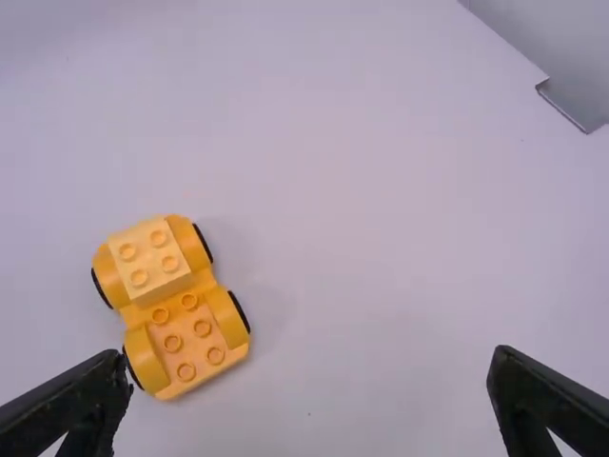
Along the approach vector, what's the offset from the TCP to the yellow car @ 186,333?
(1) 3.1 in (2) 1.8 in
1
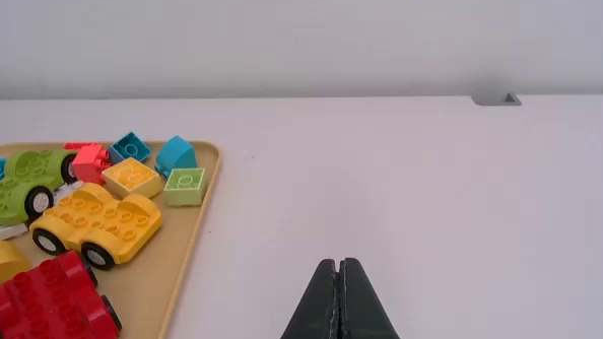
Along the approach vector, what's the offset from the TCP to the yellow-orange block @ 129,177?
(1) 9.9 in (2) 19.9 in
1
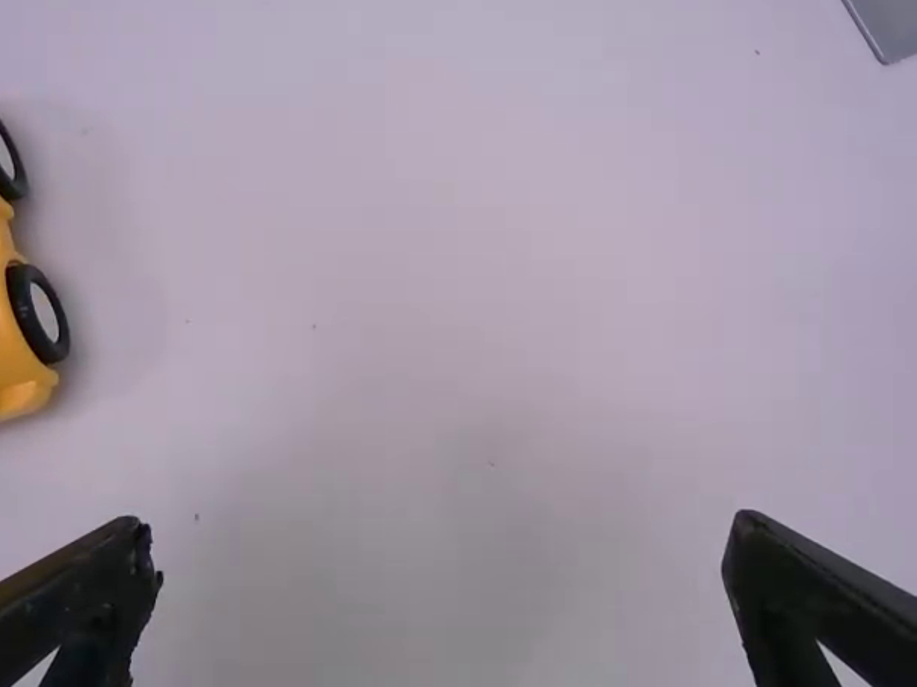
Along the approach vector, what's the offset from the TCP to the dark-rimmed wheel @ 38,313?
(1) 0.7 in (2) 1.2 in (3) 2.3 in (4) 0.4 in
3
